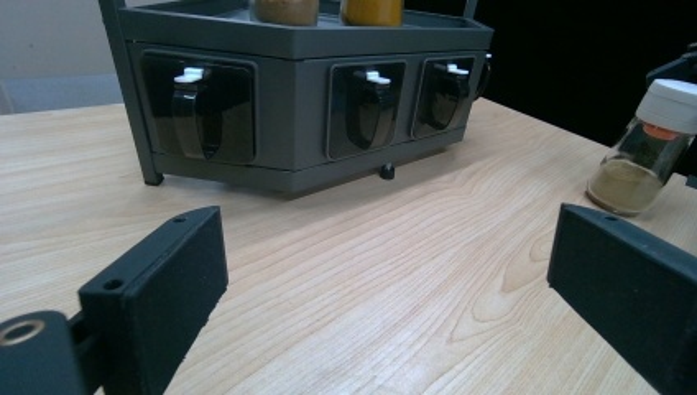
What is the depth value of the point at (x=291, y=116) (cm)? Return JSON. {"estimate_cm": 27.8}
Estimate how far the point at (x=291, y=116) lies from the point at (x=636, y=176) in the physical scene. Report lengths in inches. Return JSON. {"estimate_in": 14.2}
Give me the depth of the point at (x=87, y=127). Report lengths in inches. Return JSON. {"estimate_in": 16.5}
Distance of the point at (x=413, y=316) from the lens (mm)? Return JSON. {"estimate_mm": 244}
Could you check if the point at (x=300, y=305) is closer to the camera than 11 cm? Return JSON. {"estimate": false}
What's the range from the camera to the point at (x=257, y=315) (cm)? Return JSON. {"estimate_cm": 22.7}
